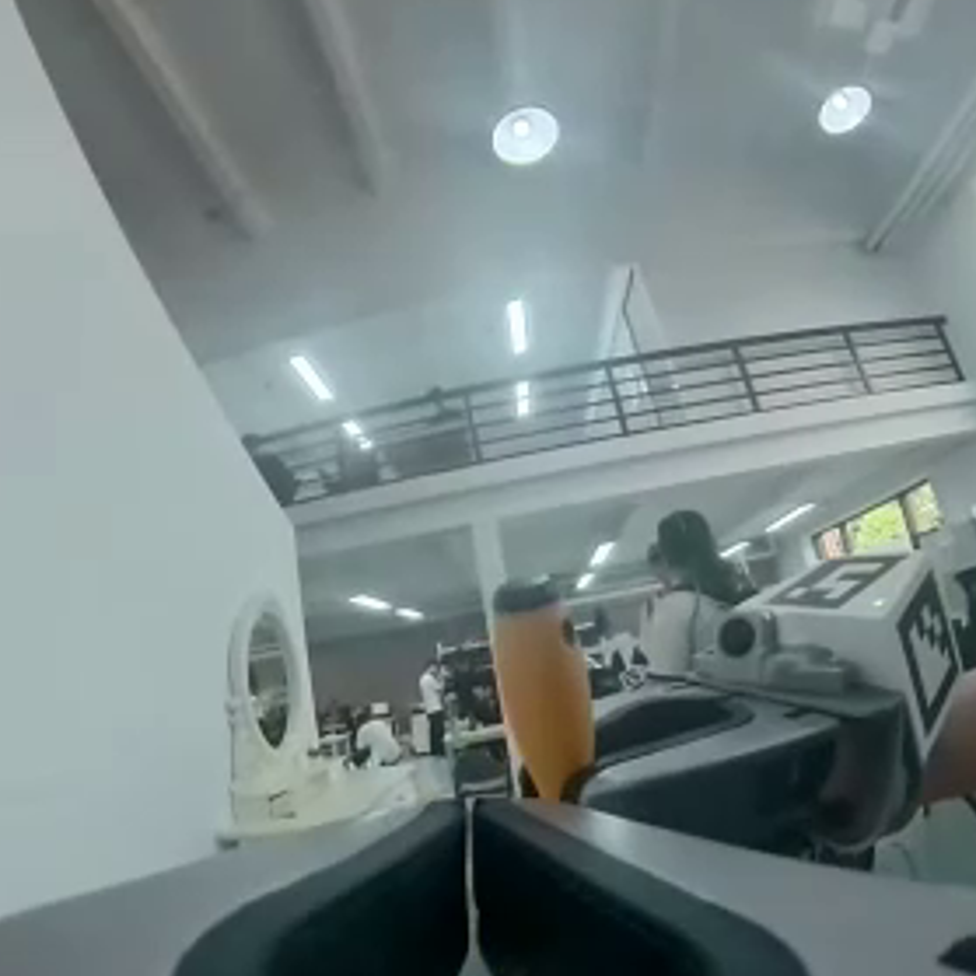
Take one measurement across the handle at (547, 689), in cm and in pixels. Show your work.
Real span: about 2.7 cm
Opposite edges: (498, 697), (588, 683)
Span in pixels = sqrt((588 - 498)^2 + (697 - 683)^2) = 91 px
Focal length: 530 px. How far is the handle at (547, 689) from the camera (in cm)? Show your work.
Distance from the camera = focal length * real span / span in pixels = 530 * 2.7 / 91 = 15.7 cm
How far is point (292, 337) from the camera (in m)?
4.872
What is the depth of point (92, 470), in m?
1.254
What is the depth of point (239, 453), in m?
2.307
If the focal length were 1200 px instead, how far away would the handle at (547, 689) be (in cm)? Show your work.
Distance from the camera = focal length * real span / span in pixels = 1200 * 2.7 / 91 = 35.6 cm
